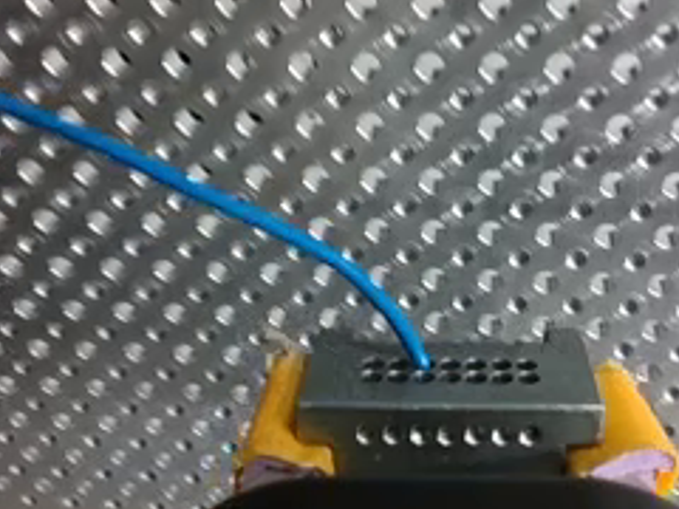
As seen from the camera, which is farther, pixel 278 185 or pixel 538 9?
pixel 278 185

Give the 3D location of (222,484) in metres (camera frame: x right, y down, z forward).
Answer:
(-0.051, 0.102, 0.385)

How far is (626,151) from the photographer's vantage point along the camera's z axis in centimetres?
26.5

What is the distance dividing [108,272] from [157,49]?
0.094 metres

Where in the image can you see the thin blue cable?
(162, 168)

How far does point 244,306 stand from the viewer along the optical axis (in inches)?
12.92

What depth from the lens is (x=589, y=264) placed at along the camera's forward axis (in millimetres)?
290

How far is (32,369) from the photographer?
0.365 m

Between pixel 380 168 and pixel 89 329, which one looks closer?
pixel 380 168

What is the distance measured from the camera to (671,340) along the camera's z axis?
30.0 cm

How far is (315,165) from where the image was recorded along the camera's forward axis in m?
0.290

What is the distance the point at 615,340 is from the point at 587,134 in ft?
0.276

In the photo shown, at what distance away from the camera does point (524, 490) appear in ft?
0.291

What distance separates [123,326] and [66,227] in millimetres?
46

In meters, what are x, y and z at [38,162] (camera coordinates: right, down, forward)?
(-0.103, -0.032, 0.310)

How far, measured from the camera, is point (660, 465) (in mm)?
112

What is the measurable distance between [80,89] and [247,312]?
9.8 cm

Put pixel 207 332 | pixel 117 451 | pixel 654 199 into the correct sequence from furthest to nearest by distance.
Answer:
pixel 117 451, pixel 207 332, pixel 654 199

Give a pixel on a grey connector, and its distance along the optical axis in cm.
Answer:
[445, 397], 11.3 cm
